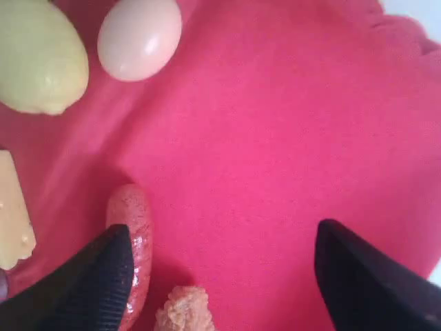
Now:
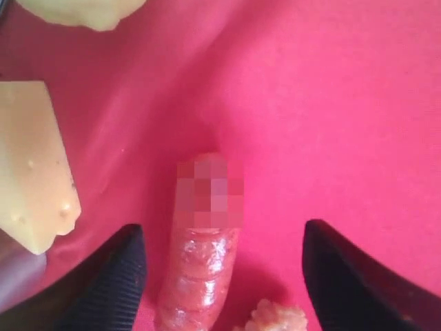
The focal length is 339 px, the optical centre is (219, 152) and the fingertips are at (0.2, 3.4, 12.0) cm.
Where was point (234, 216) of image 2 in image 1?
[149, 223]
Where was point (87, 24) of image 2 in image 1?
[45, 111]
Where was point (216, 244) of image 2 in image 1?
[135, 241]
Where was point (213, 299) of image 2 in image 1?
[138, 283]
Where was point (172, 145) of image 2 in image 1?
[102, 186]
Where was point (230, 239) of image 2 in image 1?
[145, 238]
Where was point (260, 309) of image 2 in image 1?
[174, 291]
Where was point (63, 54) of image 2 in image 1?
[23, 132]
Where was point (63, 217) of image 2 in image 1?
[23, 246]
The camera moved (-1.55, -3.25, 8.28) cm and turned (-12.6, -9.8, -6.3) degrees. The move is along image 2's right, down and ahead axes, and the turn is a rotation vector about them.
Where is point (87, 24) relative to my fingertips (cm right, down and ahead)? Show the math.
In image 1: (45, 111)
Lens distortion: small
Without the rotation = (45, 111) rotated by (12.6, 9.8, 6.3) degrees = (115, 22)
Shift in x = 115 − 87 = 28 px
Pixels from centre = 115 − 219 = -104 px
Depth = (focal length × move right − pixels from centre × move ahead) / shift = (339 × (-1.55) − (-104) × 8.28) / 28 = (-525.45 − (-861.12)) / 28 = 335.67 / 28 = 12.0 cm
Right of the camera = (x − centre x) × depth / focal length = (87 − 219) × 12.0 / 339 = -4.7 cm
Down from the camera = (y − centre y) × depth / focal length = (24 − 152) × 12.0 / 339 = -4.5 cm
From the fingertips = (right, down, depth) − fingertips = (-4.7, -4.5, 12.0) − (0.2, 3.4, 12.0) = (-4.9, -7.9, 0.0) cm
Between the fingers? no
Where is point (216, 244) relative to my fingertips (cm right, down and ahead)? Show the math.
In image 1: (135, 241)
Lens distortion: small
Without the rotation = (135, 241) rotated by (12.6, 9.8, 6.3) degrees = (192, 157)
Shift in y = 157 − 244 = -87 px
Pixels from centre = 157 − 152 = 5 px
Depth = (focal length × move down − pixels from centre × move ahead) / shift = (339 × (-3.25) − 5 × 8.28) / (-87) = (-1101.75 − 41.4) / (-87) = -1143.15 / (-87) = 13.1 cm
Right of the camera = (x − centre x) × depth / focal length = (216 − 219) × 13.1 / 339 = -0.1 cm
Down from the camera = (y − centre y) × depth / focal length = (244 − 152) × 13.1 / 339 = 3.6 cm
From the fingertips = (right, down, depth) − fingertips = (-0.1, 3.6, 13.1) − (0.2, 3.4, 12.0) = (-0.3, 0.2, 1.1) cm
Between the fingers? maybe
